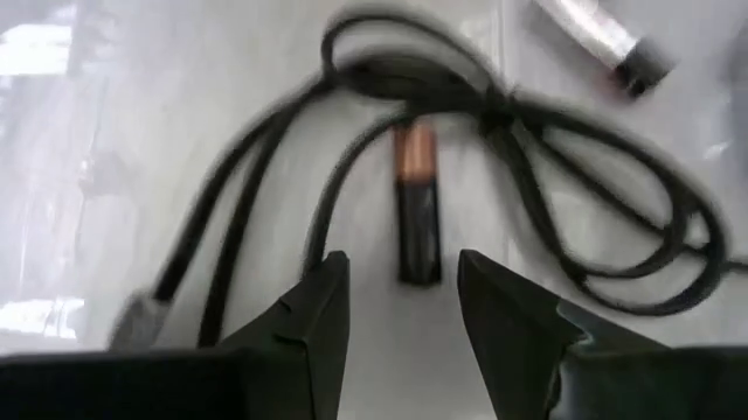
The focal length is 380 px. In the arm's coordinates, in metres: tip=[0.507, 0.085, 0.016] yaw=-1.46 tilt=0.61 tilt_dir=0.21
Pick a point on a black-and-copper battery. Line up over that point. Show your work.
Black-and-copper battery: at (416, 187)
Going straight down, the gripper lands at: (410, 276)
Error right in the image ≈ 0.002 m
Error up in the image ≈ 0.027 m
Image right, in the arm's axes = (cos(yaw), sin(yaw)) = (cos(-1.46), sin(-1.46)) = (0.111, -0.994)
Image up, in the arm's axes = (-sin(yaw), cos(yaw)) = (0.994, 0.111)
Move = error right × image right + error up × image up = 0.002 × (0.111, -0.994) + 0.027 × (0.994, 0.111) = (0.027, 0.001) m
Goal = tip + move = (0.507, 0.085) + (0.027, 0.001) = (0.534, 0.086) m
Length of the move = √(0.027² + 0.001²) = 0.027 m
Already lined up (within 0.02 m)? 0.027 ≥ 0.02, so no
